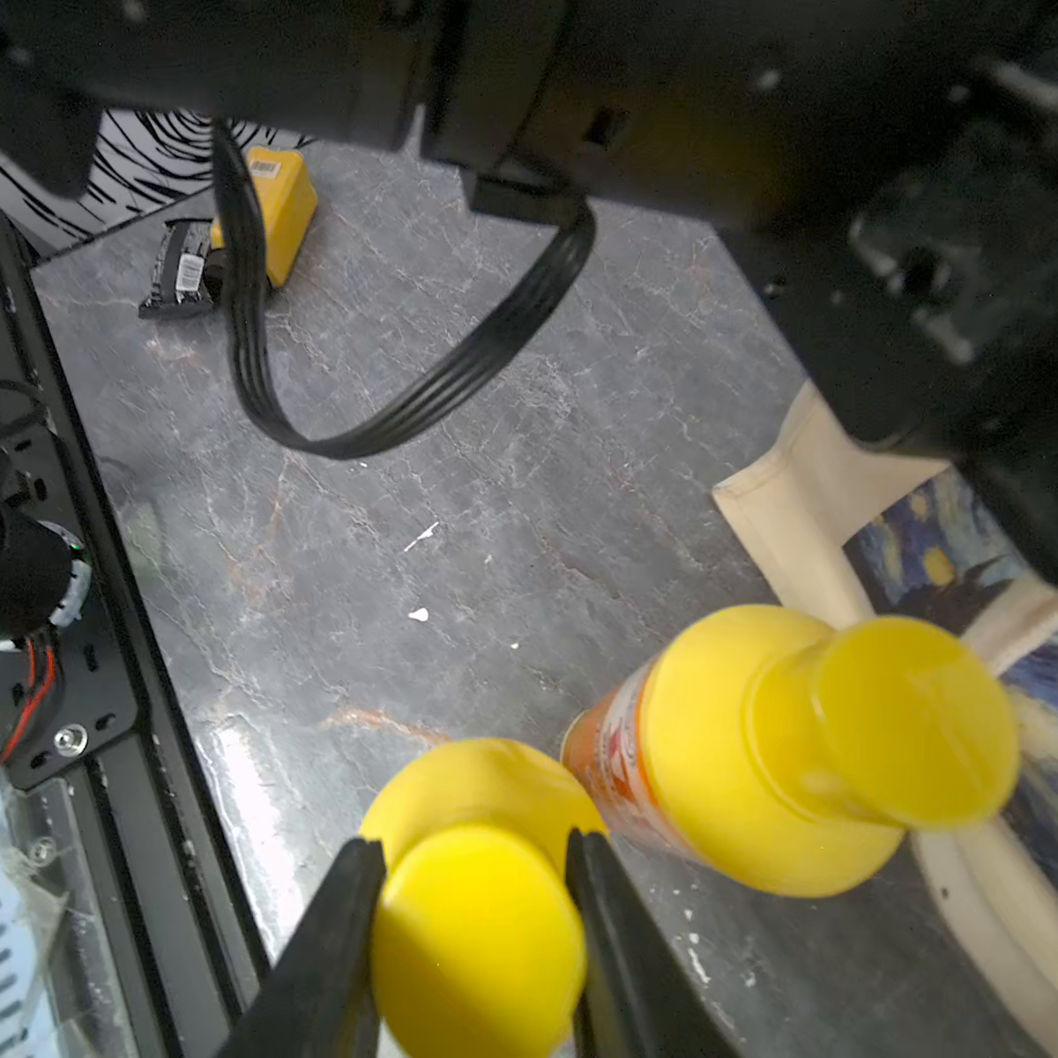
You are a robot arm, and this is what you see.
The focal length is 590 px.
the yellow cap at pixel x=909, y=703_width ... 1.0 inches
